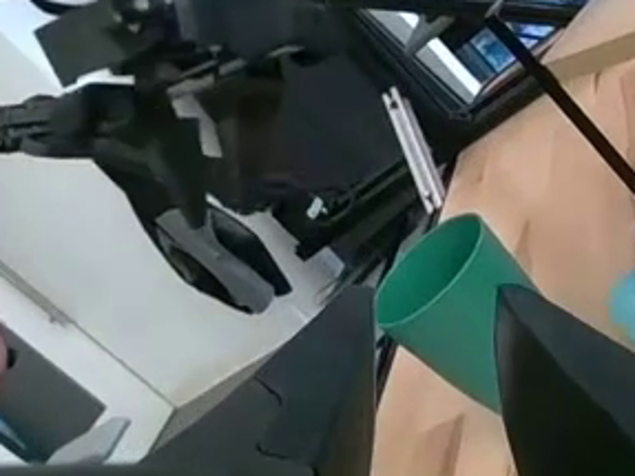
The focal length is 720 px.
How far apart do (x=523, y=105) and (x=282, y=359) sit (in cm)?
74.4

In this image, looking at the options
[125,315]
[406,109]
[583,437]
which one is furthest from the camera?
[125,315]

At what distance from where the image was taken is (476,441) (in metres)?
0.422

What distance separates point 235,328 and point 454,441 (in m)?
2.818

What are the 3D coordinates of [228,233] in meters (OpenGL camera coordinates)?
(-0.373, 0.023, -3.136)

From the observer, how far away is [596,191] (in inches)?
20.00

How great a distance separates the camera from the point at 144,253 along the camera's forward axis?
309.3 centimetres

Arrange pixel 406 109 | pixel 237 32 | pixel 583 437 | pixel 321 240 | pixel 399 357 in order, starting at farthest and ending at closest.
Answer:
pixel 321 240
pixel 406 109
pixel 399 357
pixel 237 32
pixel 583 437

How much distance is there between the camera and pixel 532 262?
1.682 ft

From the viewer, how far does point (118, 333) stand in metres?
3.352

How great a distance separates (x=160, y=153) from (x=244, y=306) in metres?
2.684

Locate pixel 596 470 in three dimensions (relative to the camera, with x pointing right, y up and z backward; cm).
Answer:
(2.7, -2.3, -7.0)

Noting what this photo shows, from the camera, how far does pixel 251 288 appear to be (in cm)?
306.1

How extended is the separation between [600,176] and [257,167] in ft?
0.906

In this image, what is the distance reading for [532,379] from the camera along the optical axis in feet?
0.283

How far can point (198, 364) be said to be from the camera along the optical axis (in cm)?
332.7

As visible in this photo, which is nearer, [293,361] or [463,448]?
[293,361]

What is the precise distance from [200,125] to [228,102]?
2.0 cm

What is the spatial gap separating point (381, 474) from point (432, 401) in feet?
0.190

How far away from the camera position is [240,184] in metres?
0.388

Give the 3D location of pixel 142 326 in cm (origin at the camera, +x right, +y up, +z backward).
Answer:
(-76.9, -38.9, -329.2)

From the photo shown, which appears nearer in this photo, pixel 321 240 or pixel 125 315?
pixel 321 240

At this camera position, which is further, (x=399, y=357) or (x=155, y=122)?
(x=399, y=357)
